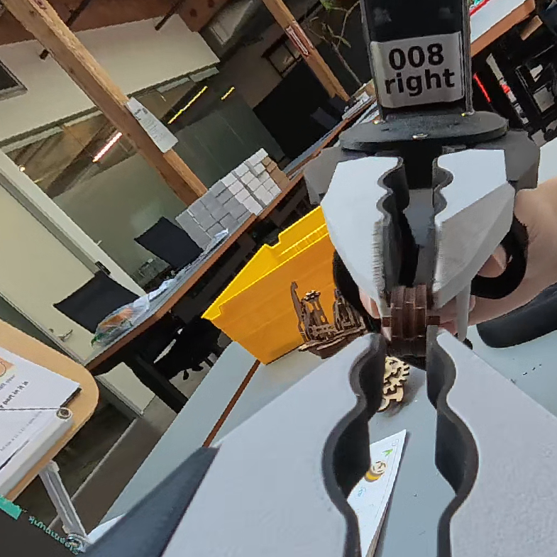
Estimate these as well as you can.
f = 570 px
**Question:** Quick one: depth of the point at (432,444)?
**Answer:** About 0.359m

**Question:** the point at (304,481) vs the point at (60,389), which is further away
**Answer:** The point at (60,389)

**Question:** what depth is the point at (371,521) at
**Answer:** About 0.332m

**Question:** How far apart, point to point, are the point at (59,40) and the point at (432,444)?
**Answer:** About 5.335m

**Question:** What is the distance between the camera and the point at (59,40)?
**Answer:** About 5.134m

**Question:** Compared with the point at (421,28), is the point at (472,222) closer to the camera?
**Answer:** Yes

